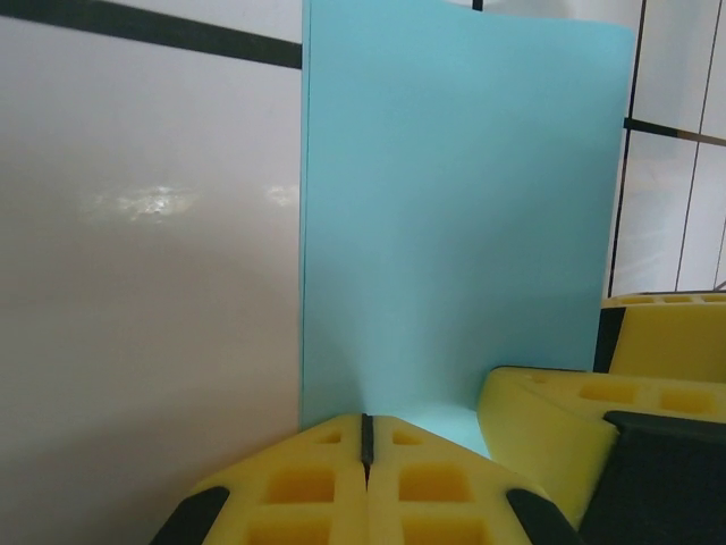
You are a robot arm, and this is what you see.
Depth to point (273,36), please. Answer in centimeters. Approximately 6.9 centimeters.
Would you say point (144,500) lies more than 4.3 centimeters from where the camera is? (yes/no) Yes.
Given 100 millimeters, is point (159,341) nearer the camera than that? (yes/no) Yes.
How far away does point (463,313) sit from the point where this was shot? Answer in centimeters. Approximately 11.1 centimeters.
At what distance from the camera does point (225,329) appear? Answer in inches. Approximately 2.8 inches.
